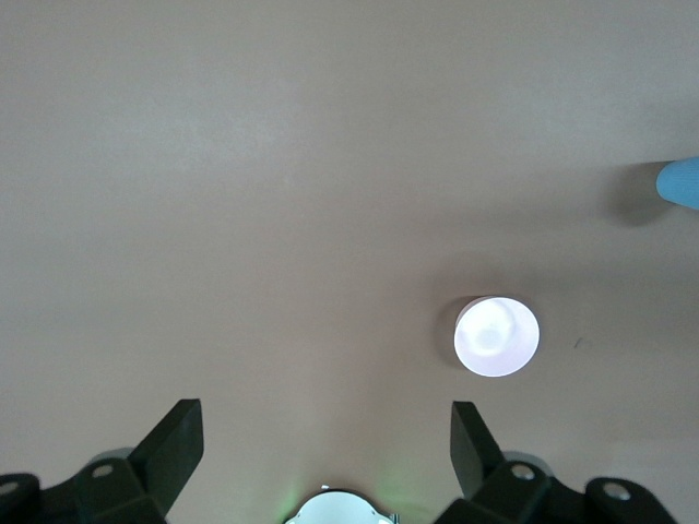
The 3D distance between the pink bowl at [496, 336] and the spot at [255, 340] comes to 36.2 centimeters.
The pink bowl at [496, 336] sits 62.9 centimeters from the camera.
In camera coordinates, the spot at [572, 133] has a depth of 56.7 centimeters.
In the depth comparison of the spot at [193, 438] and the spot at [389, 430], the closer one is the spot at [193, 438].
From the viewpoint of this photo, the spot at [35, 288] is 62.8 centimeters away.
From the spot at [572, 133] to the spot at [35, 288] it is 80.3 centimeters.
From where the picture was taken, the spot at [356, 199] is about 59.1 centimeters away.
